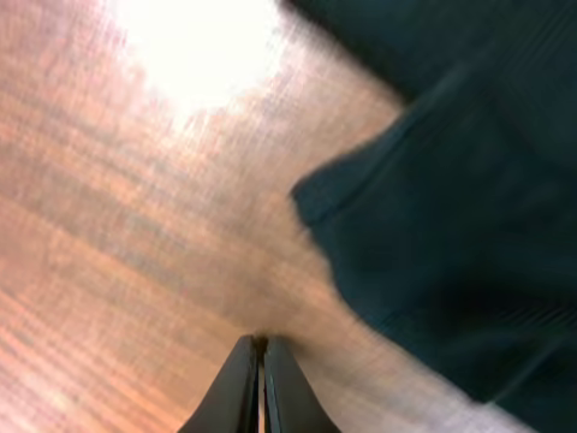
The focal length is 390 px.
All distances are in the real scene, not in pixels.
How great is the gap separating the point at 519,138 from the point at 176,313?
3.52 inches

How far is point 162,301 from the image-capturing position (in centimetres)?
10.2

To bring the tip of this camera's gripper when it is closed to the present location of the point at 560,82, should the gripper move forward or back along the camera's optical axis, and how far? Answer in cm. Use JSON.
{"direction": "back", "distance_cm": 1.7}

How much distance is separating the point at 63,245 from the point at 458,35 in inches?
4.30

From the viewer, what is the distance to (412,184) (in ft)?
0.279

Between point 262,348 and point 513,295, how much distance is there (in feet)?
0.193

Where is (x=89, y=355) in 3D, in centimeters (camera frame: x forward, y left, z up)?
(11.0, 5.8, -4.1)

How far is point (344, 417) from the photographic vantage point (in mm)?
99

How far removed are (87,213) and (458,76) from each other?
95 mm

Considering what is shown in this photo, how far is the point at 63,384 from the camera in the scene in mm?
113

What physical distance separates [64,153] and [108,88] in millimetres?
22

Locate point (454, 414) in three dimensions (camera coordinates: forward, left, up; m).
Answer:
(0.094, -0.039, -0.047)

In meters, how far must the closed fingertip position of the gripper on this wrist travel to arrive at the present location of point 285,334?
0.008

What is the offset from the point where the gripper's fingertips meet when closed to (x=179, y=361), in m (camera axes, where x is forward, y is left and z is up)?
(0.010, 0.023, -0.006)

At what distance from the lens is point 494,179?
8.2 cm

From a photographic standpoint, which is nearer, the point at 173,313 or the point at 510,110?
the point at 510,110

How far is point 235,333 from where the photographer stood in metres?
0.100

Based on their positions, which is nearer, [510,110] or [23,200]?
[510,110]

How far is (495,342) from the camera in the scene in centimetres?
8.8

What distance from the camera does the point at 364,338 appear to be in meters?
0.095

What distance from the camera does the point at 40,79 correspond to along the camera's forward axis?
0.097 metres

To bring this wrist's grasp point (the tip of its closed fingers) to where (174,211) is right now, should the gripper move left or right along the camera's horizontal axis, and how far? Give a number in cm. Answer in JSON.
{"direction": "left", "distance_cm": 2.2}

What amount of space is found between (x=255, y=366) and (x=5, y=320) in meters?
0.085

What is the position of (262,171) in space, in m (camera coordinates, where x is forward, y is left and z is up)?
(0.091, 0.006, 0.011)
